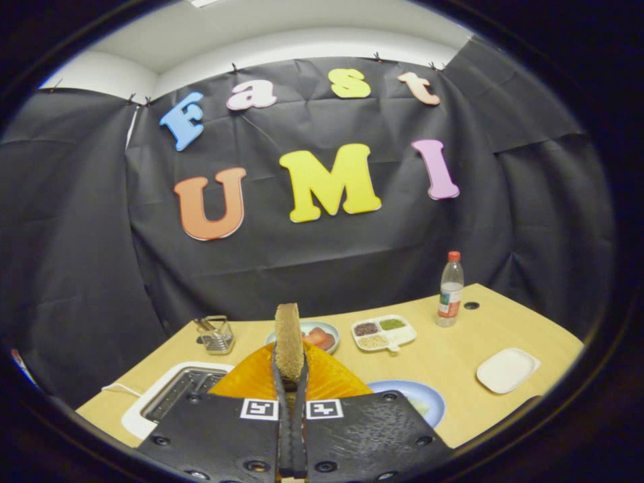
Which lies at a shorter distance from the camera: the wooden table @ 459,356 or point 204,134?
the wooden table @ 459,356
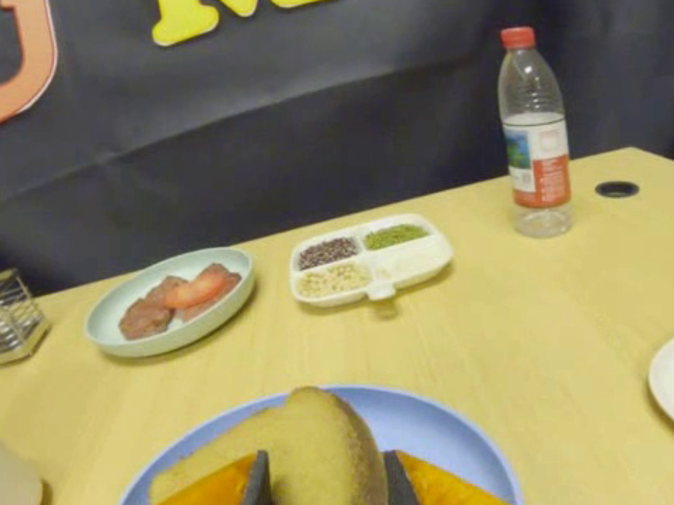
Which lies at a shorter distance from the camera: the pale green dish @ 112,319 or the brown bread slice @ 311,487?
the brown bread slice
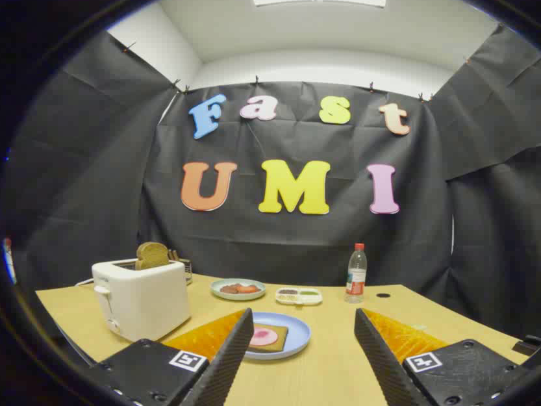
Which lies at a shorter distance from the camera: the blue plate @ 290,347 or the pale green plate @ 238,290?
the blue plate
